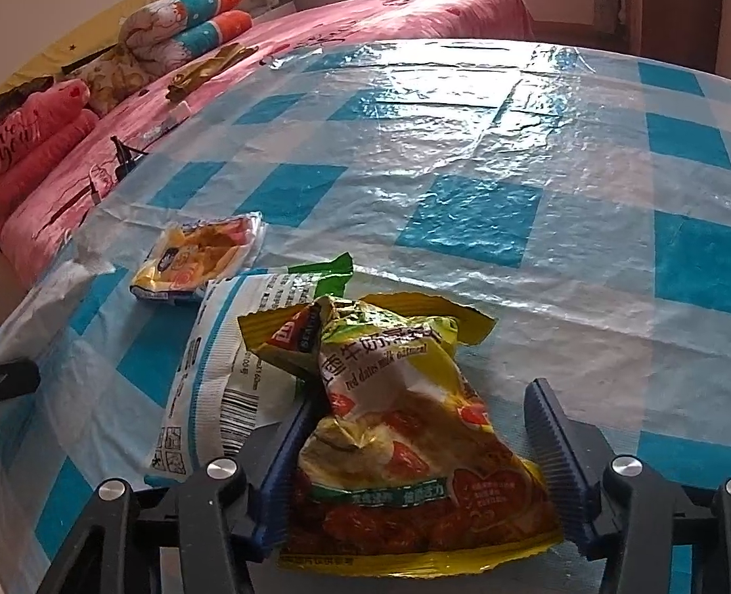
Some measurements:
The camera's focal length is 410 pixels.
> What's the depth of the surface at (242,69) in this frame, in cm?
96.2 centimeters
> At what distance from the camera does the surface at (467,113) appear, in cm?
24.5 centimeters
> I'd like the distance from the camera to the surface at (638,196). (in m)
0.161 meters
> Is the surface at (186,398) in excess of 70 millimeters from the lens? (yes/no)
yes
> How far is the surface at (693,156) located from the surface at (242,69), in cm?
110.4 centimeters
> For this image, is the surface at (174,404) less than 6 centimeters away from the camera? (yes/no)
no
